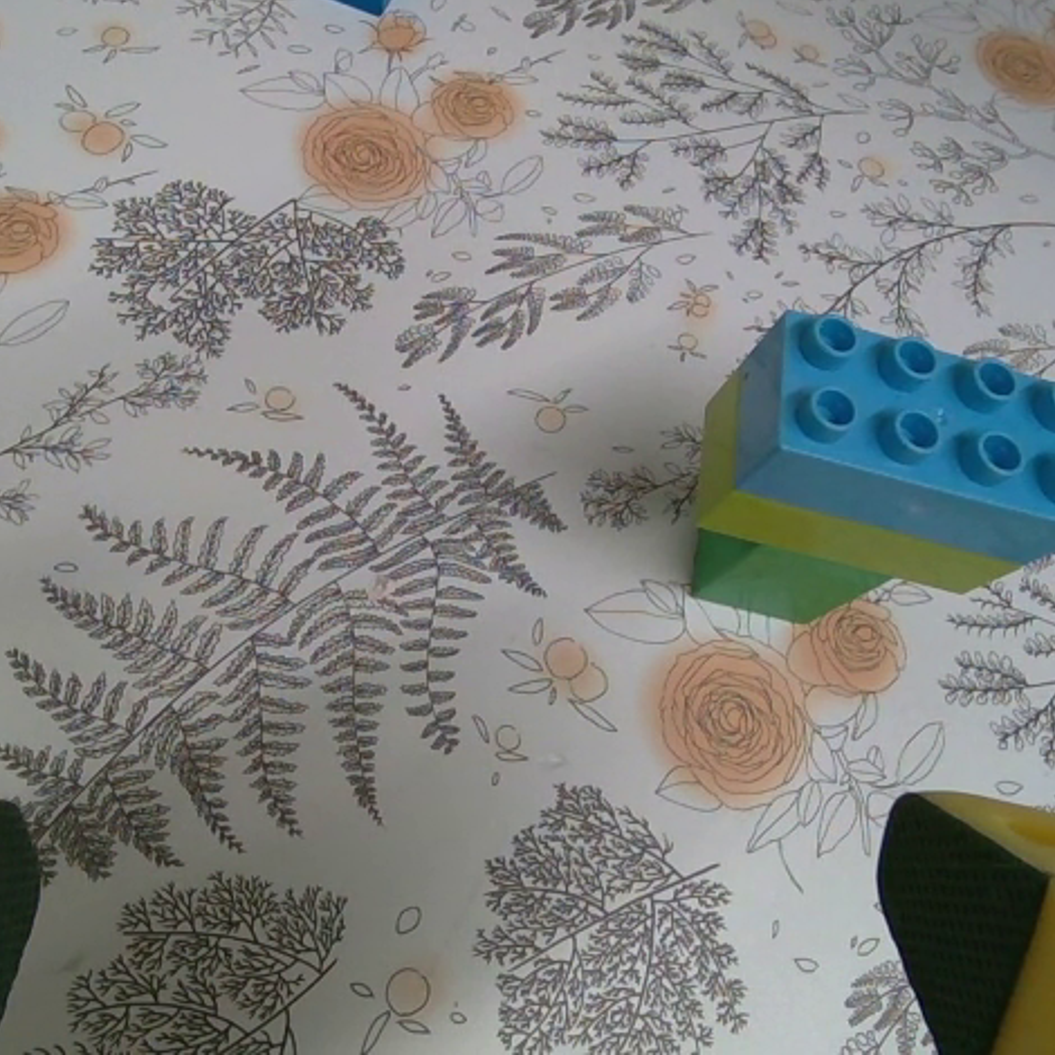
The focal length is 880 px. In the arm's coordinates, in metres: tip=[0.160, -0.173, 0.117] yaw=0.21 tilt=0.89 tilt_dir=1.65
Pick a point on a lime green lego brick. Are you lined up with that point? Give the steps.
Lime green lego brick: pixel (741, 573)
Where the gripper would land if lowered vertically: (377, 877)
Offset right in the image: about 0.085 m
Offset up in the image: about 0.066 m
Image right, in the arm's axes = (cos(yaw), sin(yaw)) = (cos(0.21), sin(0.21)) = (0.978, 0.208)
Image up, in the arm's axes = (-sin(yaw), cos(yaw)) = (-0.208, 0.978)
Move = offset right * image right + offset up * image up = 0.085 * (0.978, 0.208) + 0.066 * (-0.208, 0.978) = (0.069, 0.082) m
Goal = tip + move = (0.160, -0.173) + (0.069, 0.082) = (0.229, -0.091) m
Length of the move = sqrt(0.069^2 + 0.082^2) = 0.107 m
Lined up (within 0.02 m)? 0.107 >= 0.02, so no
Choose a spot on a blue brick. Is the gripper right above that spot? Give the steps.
Blue brick: pixel (952, 450)
Where the gripper would land if lowered vertically: (377, 877)
Offset right in the image: about 0.099 m
Offset up in the image: about 0.069 m
Image right, in the arm's axes = (cos(yaw), sin(yaw)) = (cos(0.21), sin(0.21)) = (0.978, 0.208)
Image up, in the arm's axes = (-sin(yaw), cos(yaw)) = (-0.208, 0.978)
Move = offset right * image right + offset up * image up = 0.099 * (0.978, 0.208) + 0.069 * (-0.208, 0.978) = (0.082, 0.088) m
Goal = tip + move = (0.160, -0.173) + (0.082, 0.088) = (0.242, -0.085) m
Length of the move = sqrt(0.082^2 + 0.088^2) = 0.120 m
Lined up (within 0.02 m)? 0.120 >= 0.02, so no
